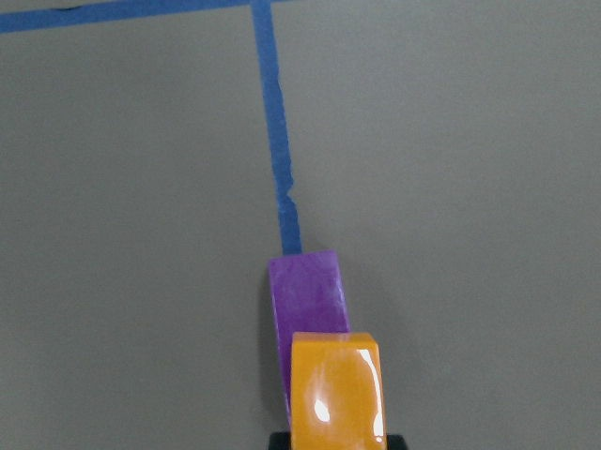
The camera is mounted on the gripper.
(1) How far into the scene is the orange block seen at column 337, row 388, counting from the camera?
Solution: 15.0 cm
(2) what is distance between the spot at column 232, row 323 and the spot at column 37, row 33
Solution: 17.5 cm
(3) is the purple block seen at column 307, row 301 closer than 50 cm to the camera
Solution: yes
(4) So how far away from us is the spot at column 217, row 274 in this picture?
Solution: 21.2 cm
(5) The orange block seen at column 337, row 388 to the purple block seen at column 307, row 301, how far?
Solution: 5.5 cm
